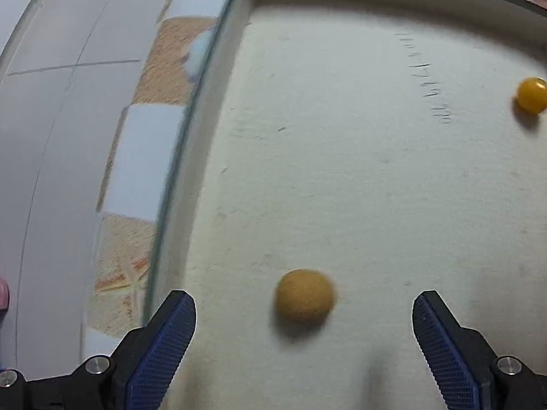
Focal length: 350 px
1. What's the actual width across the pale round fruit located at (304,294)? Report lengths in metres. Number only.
0.025
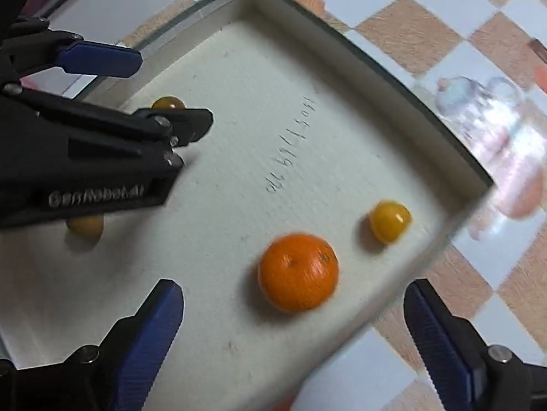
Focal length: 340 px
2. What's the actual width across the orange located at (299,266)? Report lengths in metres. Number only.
0.039
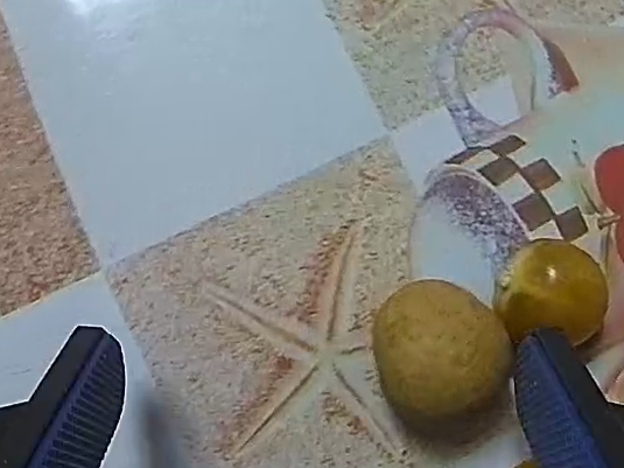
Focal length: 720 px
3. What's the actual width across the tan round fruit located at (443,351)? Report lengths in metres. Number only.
0.023
